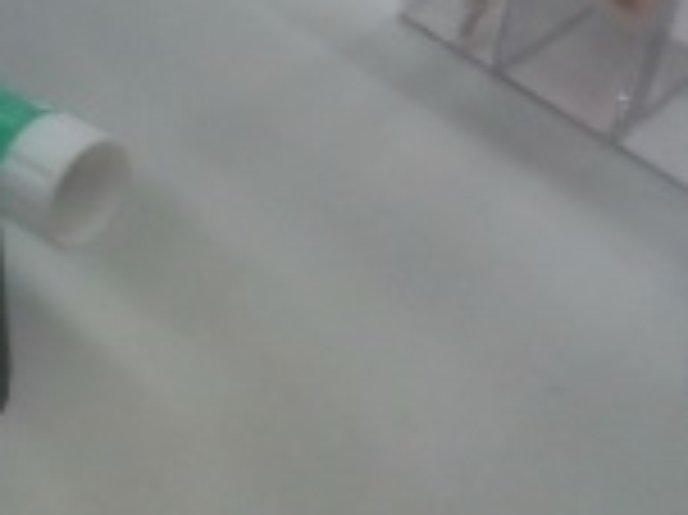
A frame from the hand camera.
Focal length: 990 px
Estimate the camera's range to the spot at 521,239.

26.4 cm

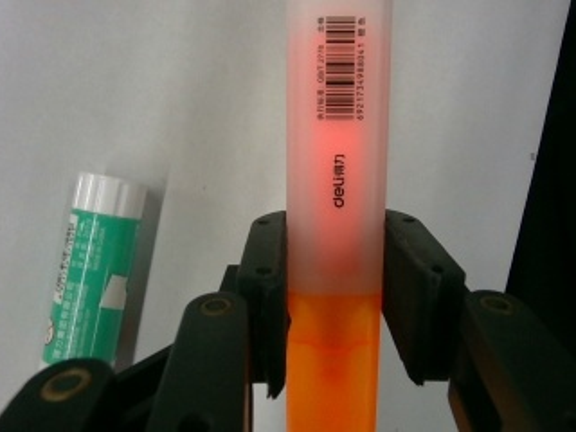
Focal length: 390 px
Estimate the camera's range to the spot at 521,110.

17.4 cm

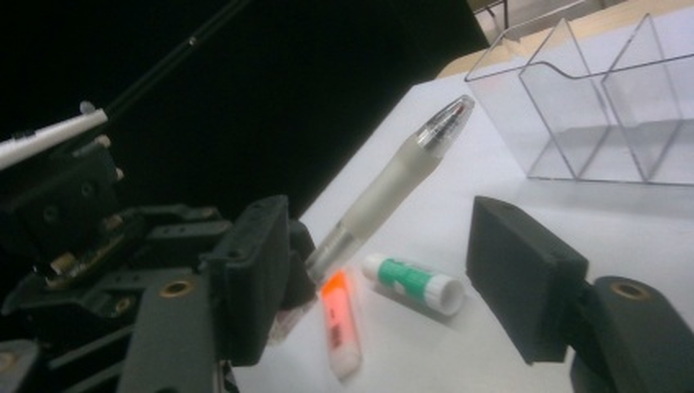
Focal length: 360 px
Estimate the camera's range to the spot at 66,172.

15.8 cm

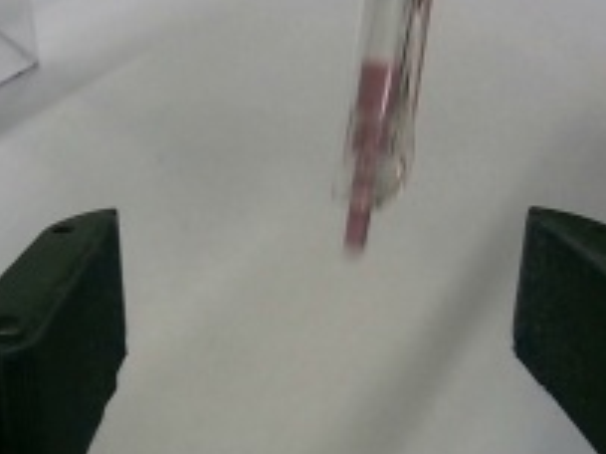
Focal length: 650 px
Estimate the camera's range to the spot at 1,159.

25.0 cm

